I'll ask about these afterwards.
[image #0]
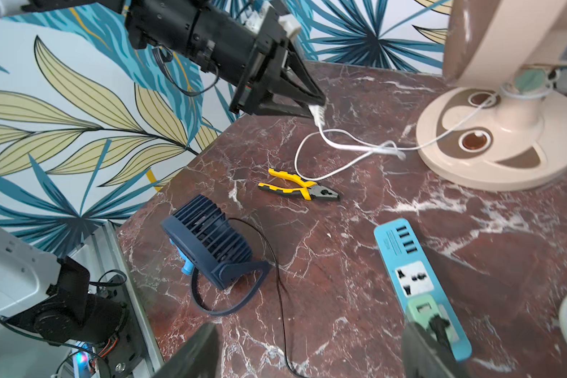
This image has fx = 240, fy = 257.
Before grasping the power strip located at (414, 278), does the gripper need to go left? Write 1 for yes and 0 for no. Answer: 0
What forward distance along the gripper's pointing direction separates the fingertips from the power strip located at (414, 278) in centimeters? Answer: 15.7 cm
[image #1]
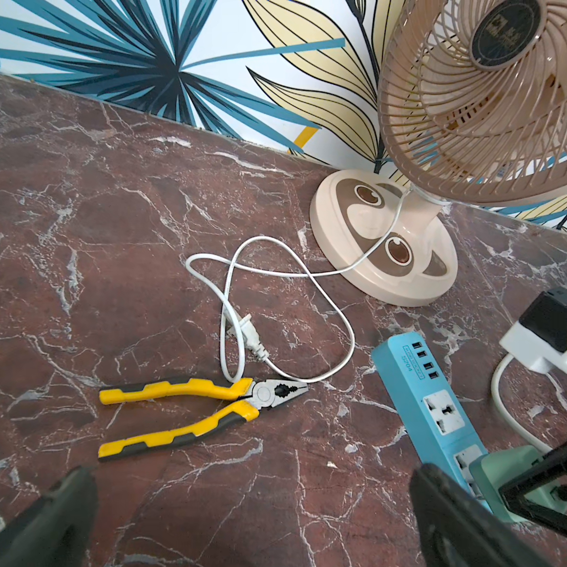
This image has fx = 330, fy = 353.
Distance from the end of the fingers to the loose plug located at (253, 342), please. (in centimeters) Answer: 21.6 cm
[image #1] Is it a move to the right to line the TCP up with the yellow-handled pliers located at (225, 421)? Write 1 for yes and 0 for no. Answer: 0
